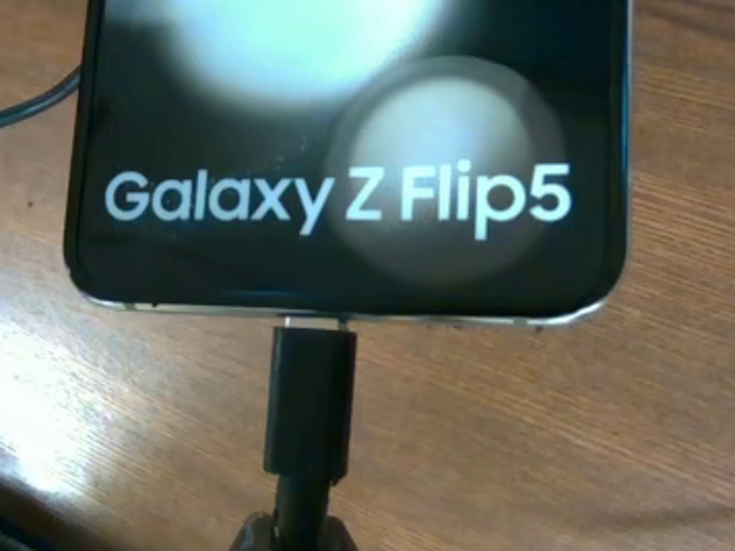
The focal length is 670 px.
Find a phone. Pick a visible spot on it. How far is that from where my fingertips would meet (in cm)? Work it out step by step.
Where the fingertips would meet: pixel (302, 548), depth ≈ 9.5 cm
Phone: pixel (354, 120), depth ≈ 7.8 cm
Ahead = object depth - fingertip depth = 7.8 - 9.5 = -1.7 cm
Right of the fingertips ≈ 0.6 cm
Down from the fingertips ≈ -5.6 cm
Straight-line distance = √(ahead² + right² + down²) = √((-1.7)² + 0.6² + (-5.6)²) = 5.9 cm
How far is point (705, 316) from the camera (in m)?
0.264
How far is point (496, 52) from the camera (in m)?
0.076
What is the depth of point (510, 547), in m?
0.280
